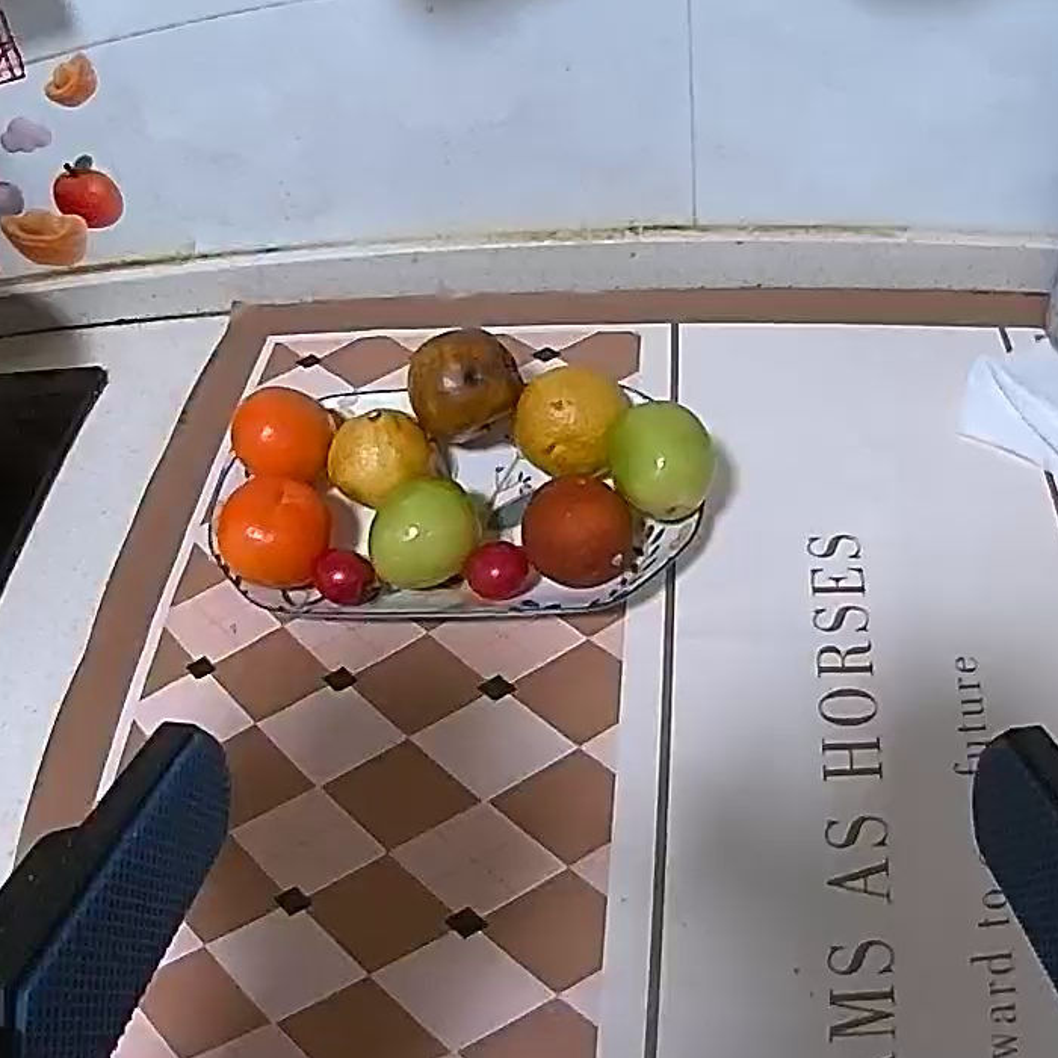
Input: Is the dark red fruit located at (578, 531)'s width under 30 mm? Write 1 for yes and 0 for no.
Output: 0
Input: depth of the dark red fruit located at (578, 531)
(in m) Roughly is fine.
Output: Roughly 0.44 m
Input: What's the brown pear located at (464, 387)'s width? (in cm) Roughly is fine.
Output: Roughly 6 cm
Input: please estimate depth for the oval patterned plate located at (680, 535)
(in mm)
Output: Roughly 464 mm
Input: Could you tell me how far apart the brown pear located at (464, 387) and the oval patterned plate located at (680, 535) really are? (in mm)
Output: Roughly 135 mm
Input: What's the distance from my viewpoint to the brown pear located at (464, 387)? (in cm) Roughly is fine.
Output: Roughly 48 cm
